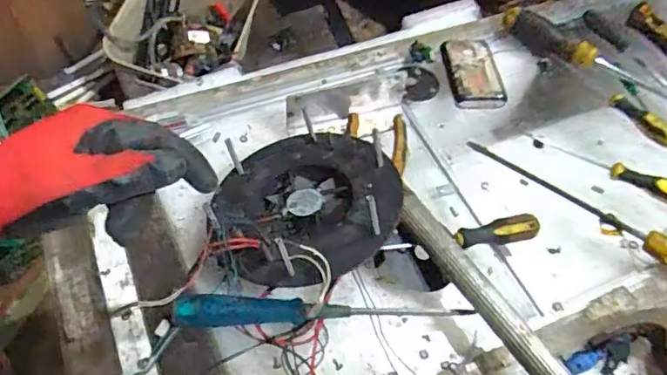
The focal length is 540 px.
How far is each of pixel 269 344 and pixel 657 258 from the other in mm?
374

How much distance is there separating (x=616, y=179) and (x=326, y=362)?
0.35m

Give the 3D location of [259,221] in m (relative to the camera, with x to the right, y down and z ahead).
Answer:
(-0.065, 0.030, 0.481)

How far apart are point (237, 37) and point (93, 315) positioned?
2.036 ft

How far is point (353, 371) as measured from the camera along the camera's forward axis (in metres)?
0.44

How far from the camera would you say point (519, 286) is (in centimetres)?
50.3

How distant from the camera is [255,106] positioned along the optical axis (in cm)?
60.6

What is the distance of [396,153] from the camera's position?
1.818 ft

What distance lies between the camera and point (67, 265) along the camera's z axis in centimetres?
48.1

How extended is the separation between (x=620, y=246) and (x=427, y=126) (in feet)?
0.74

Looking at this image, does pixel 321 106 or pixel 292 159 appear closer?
pixel 292 159

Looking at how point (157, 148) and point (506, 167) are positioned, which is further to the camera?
point (506, 167)

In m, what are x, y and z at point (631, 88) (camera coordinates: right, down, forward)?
(0.351, -0.116, 0.640)

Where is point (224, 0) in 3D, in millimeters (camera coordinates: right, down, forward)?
(-205, -350, 1020)

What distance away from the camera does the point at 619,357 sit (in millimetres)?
472

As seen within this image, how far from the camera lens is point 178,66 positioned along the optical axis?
91.8 cm

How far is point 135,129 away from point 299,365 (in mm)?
223

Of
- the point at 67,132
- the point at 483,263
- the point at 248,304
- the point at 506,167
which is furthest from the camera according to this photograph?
the point at 506,167

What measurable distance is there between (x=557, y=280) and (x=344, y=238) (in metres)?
0.21

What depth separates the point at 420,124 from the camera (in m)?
0.60

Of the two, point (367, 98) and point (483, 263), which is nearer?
point (483, 263)

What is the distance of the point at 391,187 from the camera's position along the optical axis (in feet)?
1.57

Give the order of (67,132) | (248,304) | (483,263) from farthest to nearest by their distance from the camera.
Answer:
1. (483,263)
2. (248,304)
3. (67,132)
